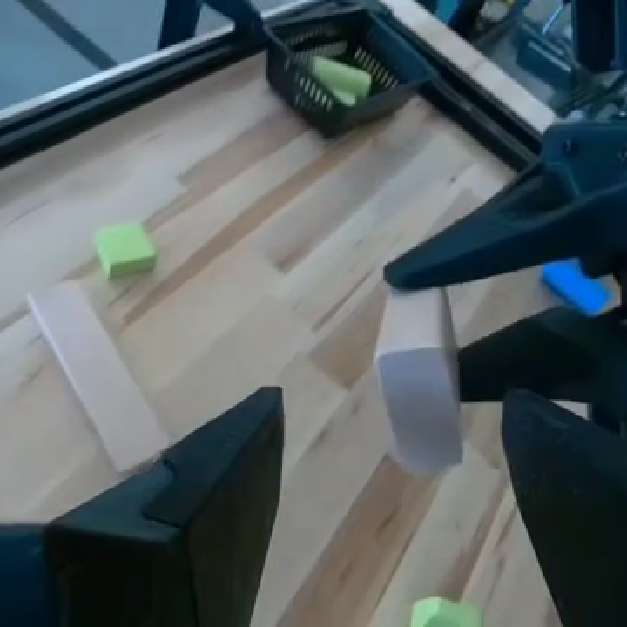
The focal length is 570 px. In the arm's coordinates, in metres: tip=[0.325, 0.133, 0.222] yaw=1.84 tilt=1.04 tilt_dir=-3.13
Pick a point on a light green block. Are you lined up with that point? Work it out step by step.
Light green block: pixel (126, 249)
Spot straight below the gripper: (191, 614)
Error right in the picture ≈ -0.081 m
Error up in the picture ≈ 0.206 m
Picture right, in the arm's axes = (cos(yaw), sin(yaw)) = (cos(1.84), sin(1.84)) = (-0.266, 0.964)
Picture up, in the arm's axes = (-sin(yaw), cos(yaw)) = (-0.964, -0.266)
Move = error right * picture right + error up * picture up = -0.081 * (-0.266, 0.964) + 0.206 * (-0.964, -0.266) = (-0.177, -0.133) m
Target = tip + move = (0.325, 0.133) + (-0.177, -0.133) = (0.148, 0.000) m
Distance to move = sqrt((-0.177)^2 + (-0.133)^2) = 0.221 m
Lined up (within 0.02 m)? 0.221 >= 0.02, so no
